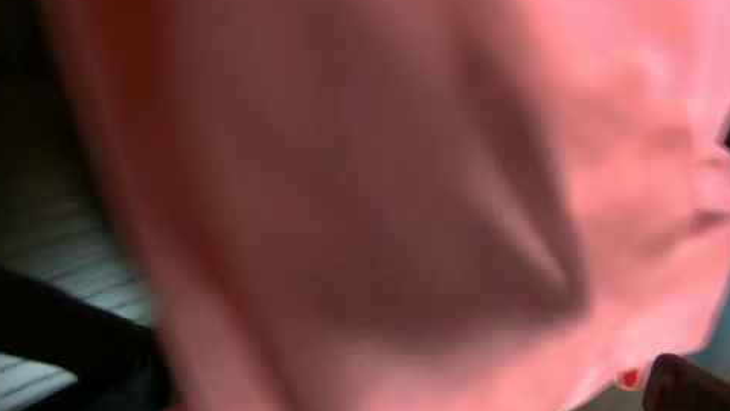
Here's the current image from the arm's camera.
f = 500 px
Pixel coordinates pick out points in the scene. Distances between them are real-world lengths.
The segment joining the spot at [262, 273] and the spot at [60, 207] has a length of 3.5 cm.
In this image, the depth of the spot at [299, 379] is roughly 7.9 cm.
Comparing the spot at [671, 41] and the spot at [349, 253], the more distant object is the spot at [671, 41].
The range from the camera to the spot at [262, 273] is 7.6 cm.
The vector from the spot at [671, 41] to the spot at [299, 379] has a length of 10.5 cm.
A straight line from the spot at [404, 399] to the spot at [332, 44] would be 6.0 cm long.
